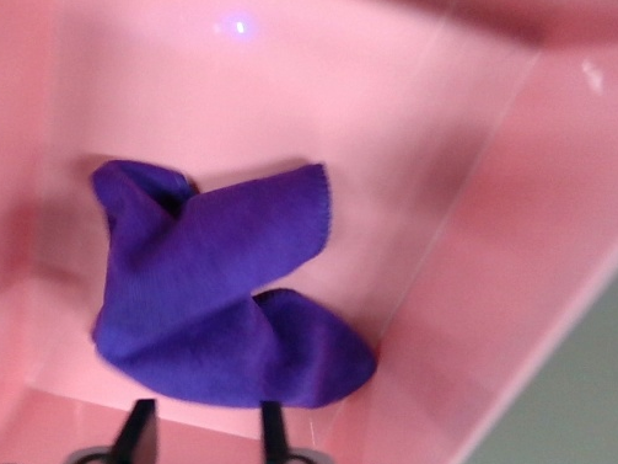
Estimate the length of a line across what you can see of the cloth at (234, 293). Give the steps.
Real size ≈ 12.7 cm
Edges: (234, 185), (234, 408)
Size in pixels = 408 − 185 = 223 px
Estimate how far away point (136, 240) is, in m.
0.229
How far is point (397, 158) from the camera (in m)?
0.251
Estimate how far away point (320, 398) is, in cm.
30.0
